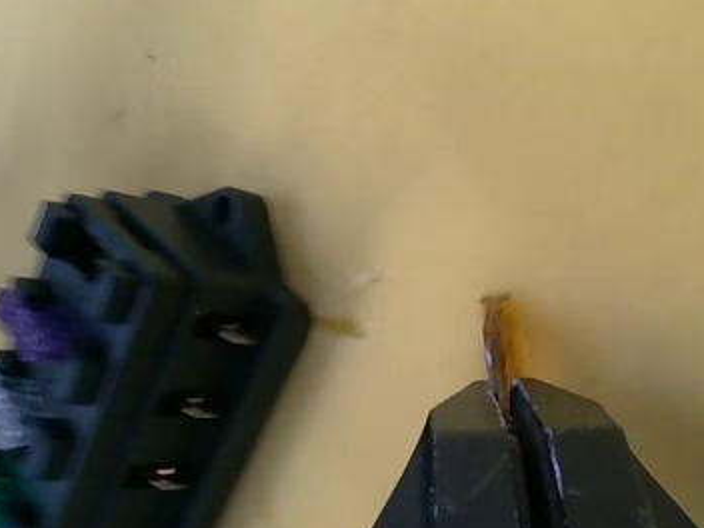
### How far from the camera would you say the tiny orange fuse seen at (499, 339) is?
10.6 centimeters

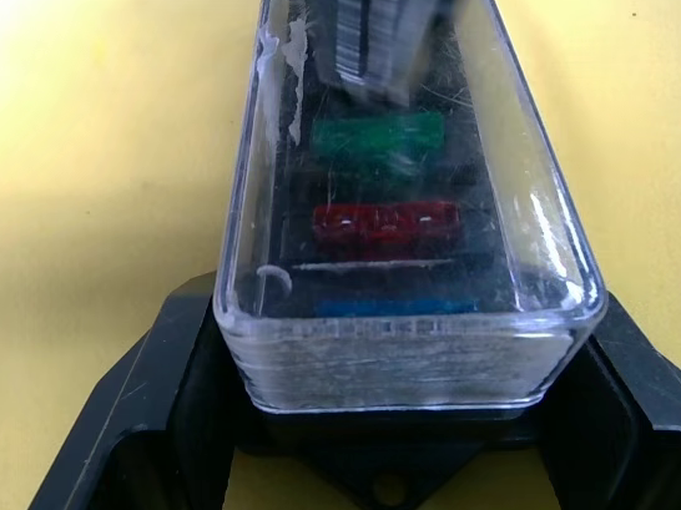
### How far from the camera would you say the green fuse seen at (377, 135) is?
7.1 centimeters

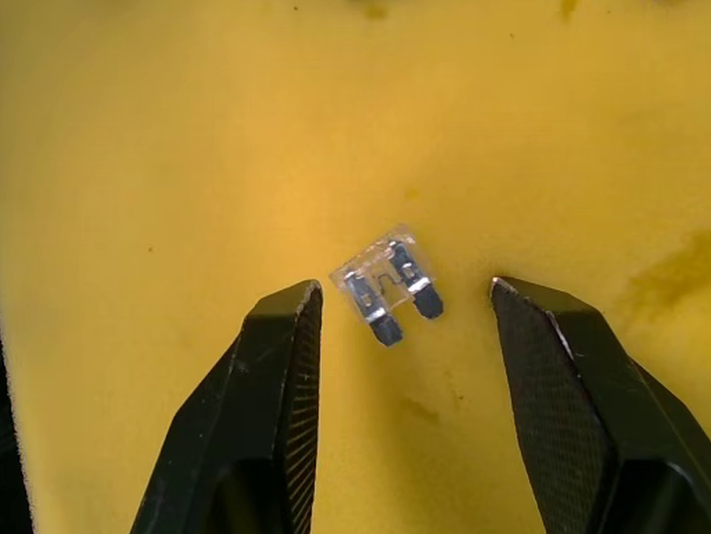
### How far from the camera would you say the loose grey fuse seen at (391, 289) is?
10.7 centimeters

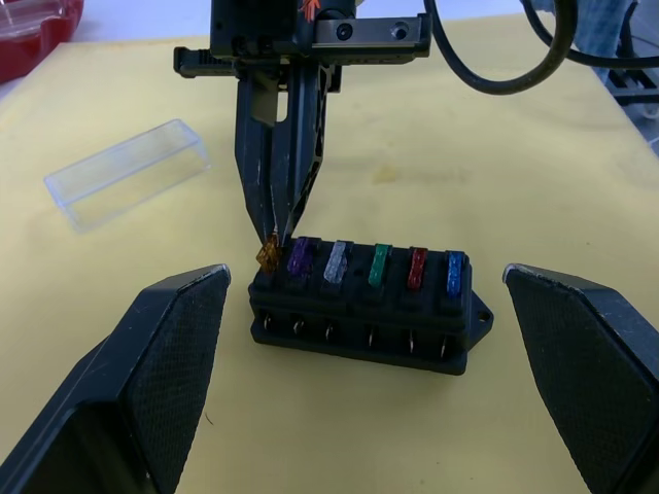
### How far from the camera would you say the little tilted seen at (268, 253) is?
17.1 centimeters

